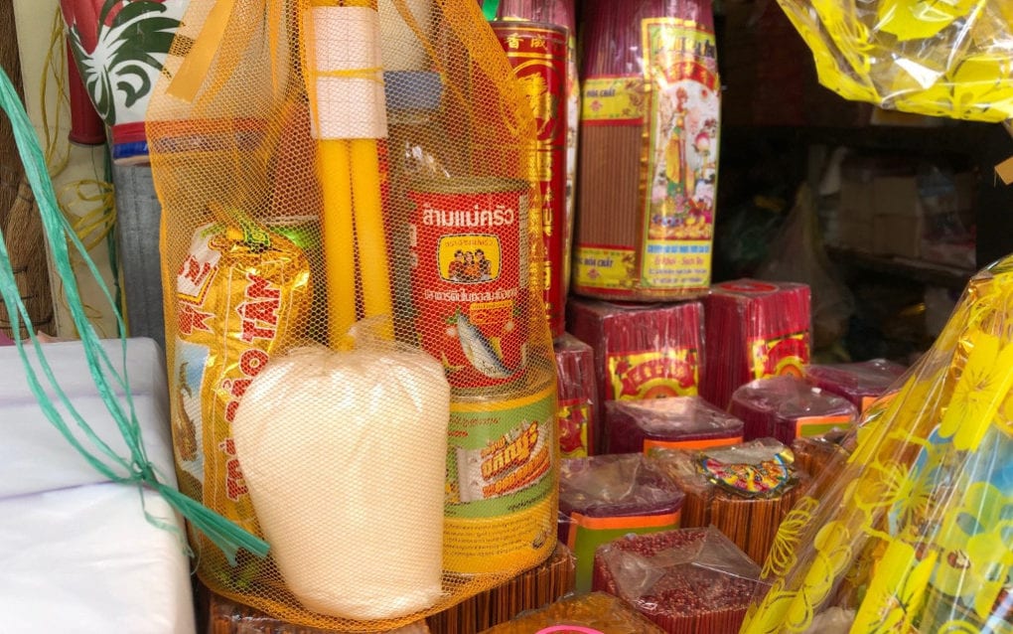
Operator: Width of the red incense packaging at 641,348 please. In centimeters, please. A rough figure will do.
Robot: 9 cm
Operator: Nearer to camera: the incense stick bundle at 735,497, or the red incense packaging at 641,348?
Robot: The incense stick bundle
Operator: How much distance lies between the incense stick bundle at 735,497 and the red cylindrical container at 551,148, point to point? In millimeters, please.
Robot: 226 mm
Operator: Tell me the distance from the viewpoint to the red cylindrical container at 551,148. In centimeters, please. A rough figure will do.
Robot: 76 cm
